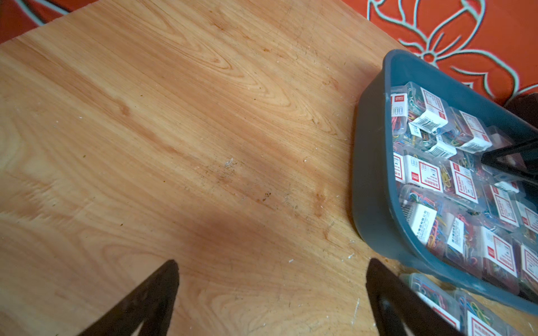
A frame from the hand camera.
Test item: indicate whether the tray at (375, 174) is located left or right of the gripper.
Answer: In this image, the tray at (375, 174) sits on the gripper's right.
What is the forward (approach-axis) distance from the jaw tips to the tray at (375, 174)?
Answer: Depth-wise, along the approach, the tray at (375, 174) lies in front of the fingers by 0.092 m.
